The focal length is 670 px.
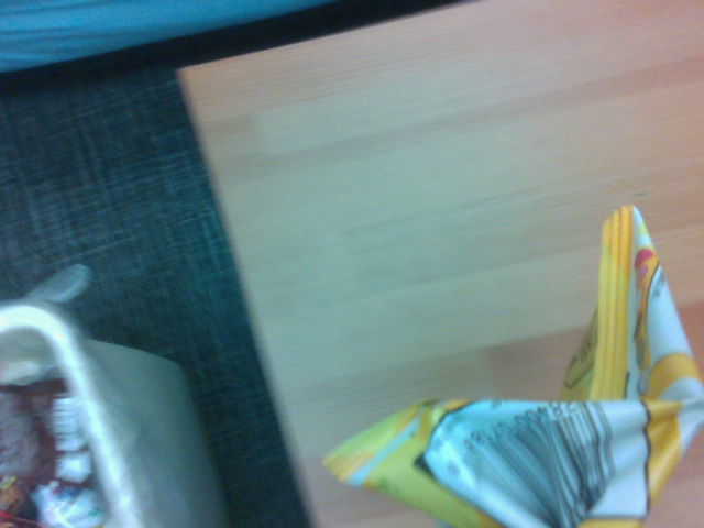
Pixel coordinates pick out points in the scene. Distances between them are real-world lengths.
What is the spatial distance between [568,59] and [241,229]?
8.18 inches

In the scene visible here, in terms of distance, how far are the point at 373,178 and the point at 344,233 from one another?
0.116 feet

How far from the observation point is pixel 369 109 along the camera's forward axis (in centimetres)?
38.1

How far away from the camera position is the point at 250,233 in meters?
0.372

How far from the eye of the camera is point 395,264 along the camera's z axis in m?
0.367

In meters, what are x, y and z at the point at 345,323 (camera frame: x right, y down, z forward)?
(-0.004, 0.036, 0.364)

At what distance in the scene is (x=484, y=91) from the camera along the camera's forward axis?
38.0 cm

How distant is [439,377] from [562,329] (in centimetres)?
7.1

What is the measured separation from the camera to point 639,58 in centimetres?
37.9

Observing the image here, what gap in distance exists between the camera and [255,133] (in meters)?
0.379

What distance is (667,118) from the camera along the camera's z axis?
0.374m

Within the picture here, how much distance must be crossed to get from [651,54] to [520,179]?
0.338 feet

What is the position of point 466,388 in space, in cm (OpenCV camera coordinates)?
(6.1, 7.0, 35.9)

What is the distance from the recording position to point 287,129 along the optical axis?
380 millimetres

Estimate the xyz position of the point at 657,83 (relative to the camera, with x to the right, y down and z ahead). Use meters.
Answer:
(0.170, -0.098, 0.376)

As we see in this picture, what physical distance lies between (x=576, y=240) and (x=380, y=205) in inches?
4.31

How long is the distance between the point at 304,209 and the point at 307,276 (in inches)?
1.50

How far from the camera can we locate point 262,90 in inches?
15.04
